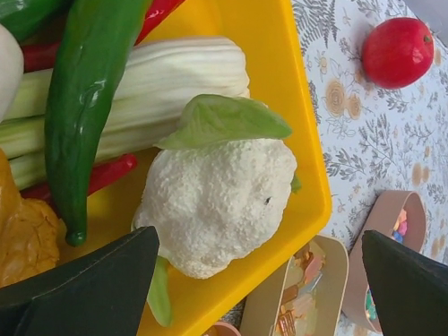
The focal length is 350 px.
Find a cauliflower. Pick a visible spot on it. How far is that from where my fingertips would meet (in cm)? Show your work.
Where the fingertips would meet: pixel (258, 236), depth ≈ 14.9 cm
Cauliflower: pixel (213, 202), depth ≈ 18.3 cm
Forward = object depth - fingertip depth = 18.3 - 14.9 = 3.4 cm
Right of the fingertips ≈ -2.4 cm
Down from the fingertips ≈ -1.4 cm
Distance = √(forward² + right² + down²) = √(3.4² + (-2.4)² + (-1.4)²) = 4.4 cm
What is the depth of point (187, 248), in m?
0.190
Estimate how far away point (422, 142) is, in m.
0.583
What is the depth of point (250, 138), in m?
0.151
